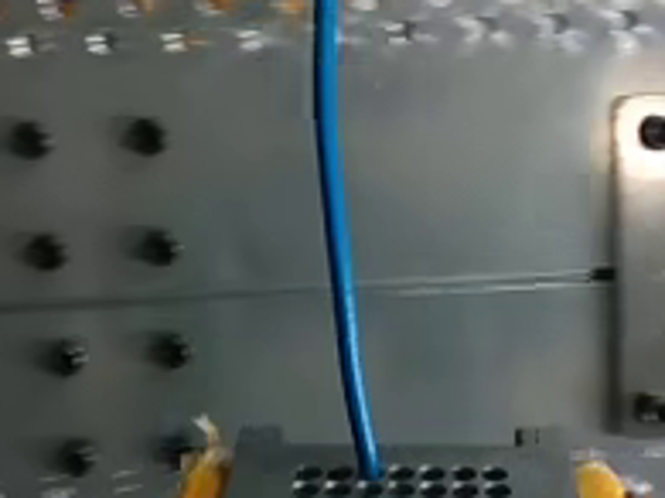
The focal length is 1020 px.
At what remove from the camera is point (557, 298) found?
0.968 ft

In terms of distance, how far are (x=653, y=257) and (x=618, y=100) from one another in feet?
0.149

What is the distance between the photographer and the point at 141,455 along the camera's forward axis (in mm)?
298

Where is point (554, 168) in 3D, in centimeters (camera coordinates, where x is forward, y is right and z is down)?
(28.9, 6.3, -2.3)

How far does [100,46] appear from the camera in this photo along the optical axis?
28.1 cm

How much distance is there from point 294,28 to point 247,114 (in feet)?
0.085

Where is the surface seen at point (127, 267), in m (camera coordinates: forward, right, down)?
(0.290, -0.057, 0.005)

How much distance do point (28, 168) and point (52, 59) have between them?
0.030m

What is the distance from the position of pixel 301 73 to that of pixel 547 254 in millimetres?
86

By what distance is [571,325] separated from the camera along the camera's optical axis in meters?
0.296

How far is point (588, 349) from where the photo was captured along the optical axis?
0.976 ft

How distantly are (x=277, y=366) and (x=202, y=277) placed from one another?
3.3 cm

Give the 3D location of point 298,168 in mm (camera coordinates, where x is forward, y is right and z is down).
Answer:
(287, -9, -22)

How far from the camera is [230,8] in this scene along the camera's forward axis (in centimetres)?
28.1

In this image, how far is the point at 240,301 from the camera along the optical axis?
0.292 meters

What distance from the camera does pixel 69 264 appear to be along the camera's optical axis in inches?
11.39

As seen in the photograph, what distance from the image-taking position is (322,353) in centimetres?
29.5

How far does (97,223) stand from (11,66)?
0.046 m
